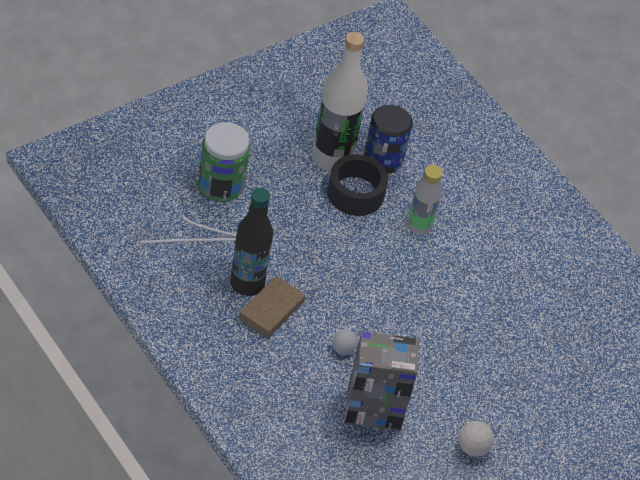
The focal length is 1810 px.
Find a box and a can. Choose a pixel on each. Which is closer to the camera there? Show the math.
Box: pixel (381, 380), depth: about 280.4 cm
Can: pixel (389, 136), depth: about 316.4 cm
Depths: 280.4 < 316.4
Closer to the camera: box
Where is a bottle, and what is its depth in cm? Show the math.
Position in the image: (252, 246)
Edge pixels: (236, 239), (271, 244)
Span in the image = sqrt((271 - 236)^2 + (244 - 239)^2) = 35 px
True span: about 5.7 cm
Distance = focal length * true span / span in the image = 1810 * 5.7 / 35 = 294.8 cm
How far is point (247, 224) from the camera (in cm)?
292.0
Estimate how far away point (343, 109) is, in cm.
310.6
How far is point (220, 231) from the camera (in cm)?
311.4
